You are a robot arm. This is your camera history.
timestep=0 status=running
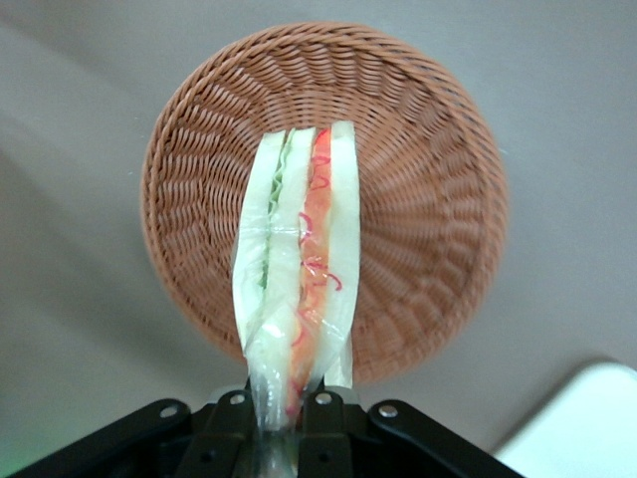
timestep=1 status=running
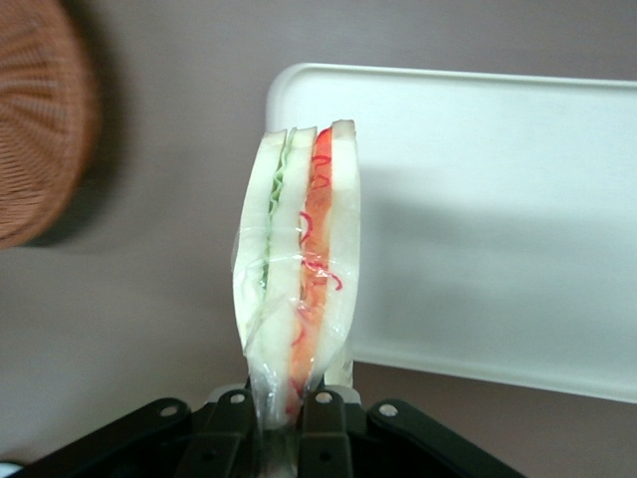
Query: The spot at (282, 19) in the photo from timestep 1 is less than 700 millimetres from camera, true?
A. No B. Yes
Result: B
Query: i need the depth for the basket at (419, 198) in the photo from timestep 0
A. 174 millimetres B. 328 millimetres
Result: B
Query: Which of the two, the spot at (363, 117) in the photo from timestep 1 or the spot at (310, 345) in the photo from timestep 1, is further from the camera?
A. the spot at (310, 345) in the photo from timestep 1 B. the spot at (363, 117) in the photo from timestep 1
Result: B
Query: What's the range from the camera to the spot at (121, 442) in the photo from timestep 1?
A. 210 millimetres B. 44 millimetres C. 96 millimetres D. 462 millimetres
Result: C
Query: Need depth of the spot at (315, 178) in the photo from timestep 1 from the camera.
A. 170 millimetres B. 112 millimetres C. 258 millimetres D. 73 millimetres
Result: A
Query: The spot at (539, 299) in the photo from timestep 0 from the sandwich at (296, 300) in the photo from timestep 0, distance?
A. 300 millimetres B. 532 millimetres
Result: A
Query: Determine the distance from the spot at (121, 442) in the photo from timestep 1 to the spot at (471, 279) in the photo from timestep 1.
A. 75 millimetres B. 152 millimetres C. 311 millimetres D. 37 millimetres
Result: C
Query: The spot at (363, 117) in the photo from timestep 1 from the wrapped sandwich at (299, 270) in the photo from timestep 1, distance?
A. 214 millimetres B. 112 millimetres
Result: A
